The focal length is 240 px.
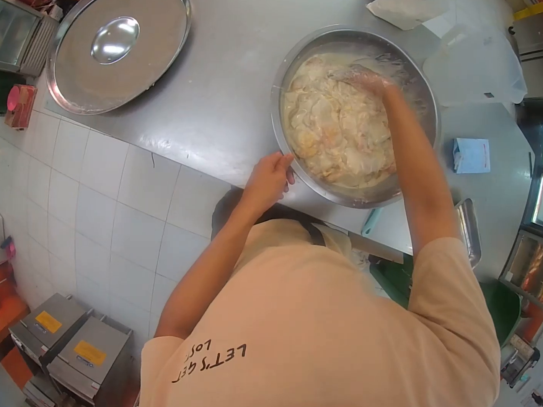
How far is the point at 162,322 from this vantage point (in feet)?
1.06

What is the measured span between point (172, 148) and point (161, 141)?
3.6cm

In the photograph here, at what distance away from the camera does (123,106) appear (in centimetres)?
47.6

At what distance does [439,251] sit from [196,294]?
1.125ft

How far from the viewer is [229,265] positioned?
0.35 m

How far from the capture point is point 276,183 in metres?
0.38

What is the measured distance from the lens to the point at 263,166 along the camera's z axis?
389 millimetres

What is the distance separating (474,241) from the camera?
0.58m

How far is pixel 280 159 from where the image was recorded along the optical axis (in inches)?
15.66

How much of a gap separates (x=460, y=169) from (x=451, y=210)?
0.43m

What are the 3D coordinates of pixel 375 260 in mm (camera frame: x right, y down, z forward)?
(724, 405, 1497)

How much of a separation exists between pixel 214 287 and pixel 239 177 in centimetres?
28.0

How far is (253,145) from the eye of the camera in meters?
0.54

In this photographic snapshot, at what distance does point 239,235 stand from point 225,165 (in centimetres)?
23.5

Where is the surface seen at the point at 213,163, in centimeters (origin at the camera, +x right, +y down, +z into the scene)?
(-13.6, -9.3, 53.2)

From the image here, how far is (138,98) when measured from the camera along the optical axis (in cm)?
47.5

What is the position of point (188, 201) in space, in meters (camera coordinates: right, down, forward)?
(-0.499, -0.010, 1.360)
